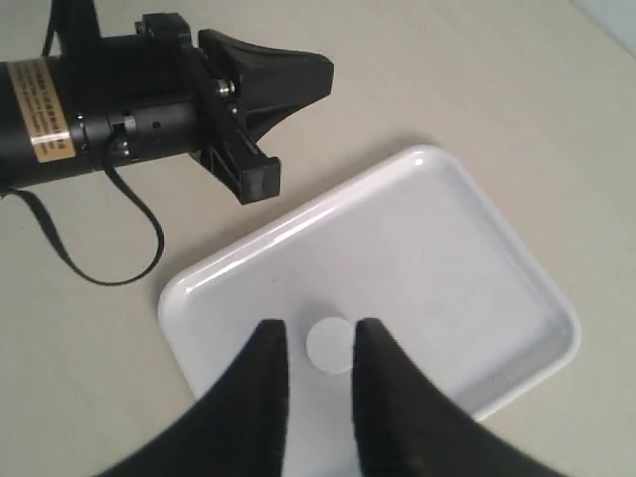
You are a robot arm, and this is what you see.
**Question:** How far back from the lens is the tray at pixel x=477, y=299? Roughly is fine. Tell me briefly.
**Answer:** From the viewpoint of this photo, the tray at pixel x=477, y=299 is 37cm away.

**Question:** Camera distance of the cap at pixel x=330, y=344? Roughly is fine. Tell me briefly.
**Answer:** The z-distance from the camera to the cap at pixel x=330, y=344 is 35cm.

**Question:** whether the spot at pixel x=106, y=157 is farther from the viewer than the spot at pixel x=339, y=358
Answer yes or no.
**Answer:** no

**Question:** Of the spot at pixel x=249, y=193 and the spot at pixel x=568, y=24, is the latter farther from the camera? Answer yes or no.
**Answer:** yes

